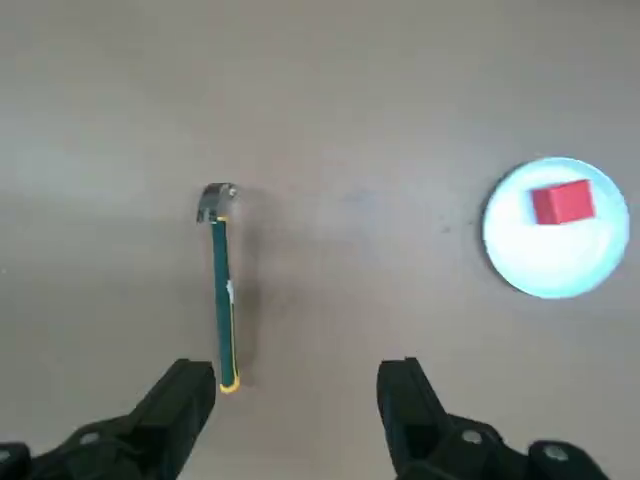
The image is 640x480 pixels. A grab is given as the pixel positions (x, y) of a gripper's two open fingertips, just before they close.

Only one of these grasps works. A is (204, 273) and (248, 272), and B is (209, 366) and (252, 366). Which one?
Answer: A

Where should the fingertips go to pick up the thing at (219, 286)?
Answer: [[212, 287], [242, 286]]

